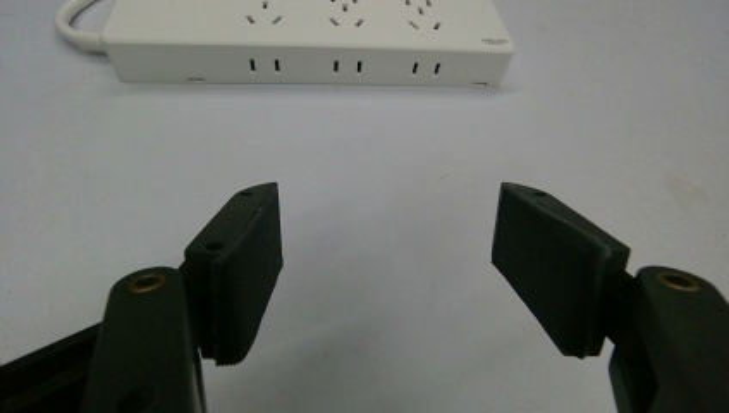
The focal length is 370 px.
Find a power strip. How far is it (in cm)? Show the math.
Pixel: (344, 42)
Opposite edges: (102, 43), (511, 43)
Size in pixels = 511 - 102 = 409 px
True size ≈ 20.9 cm
Depth = focal length * true size / size in pixels = 370 * 20.9 / 409 = 18.9 cm
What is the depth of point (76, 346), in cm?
6.3
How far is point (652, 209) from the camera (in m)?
0.185
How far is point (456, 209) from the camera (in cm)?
17.3
